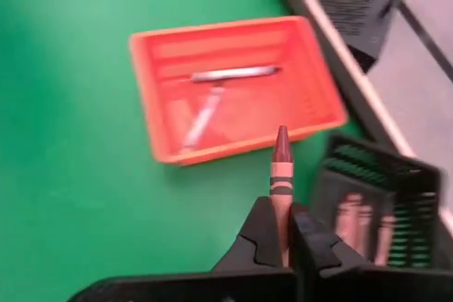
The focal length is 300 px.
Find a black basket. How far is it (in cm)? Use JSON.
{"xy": [400, 175], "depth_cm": 27.5}
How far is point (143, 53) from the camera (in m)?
0.25
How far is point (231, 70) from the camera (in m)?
0.31
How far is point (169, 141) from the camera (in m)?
0.28
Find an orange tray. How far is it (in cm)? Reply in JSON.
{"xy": [290, 97], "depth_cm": 31.9}
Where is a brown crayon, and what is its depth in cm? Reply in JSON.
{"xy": [282, 160], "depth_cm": 11.0}
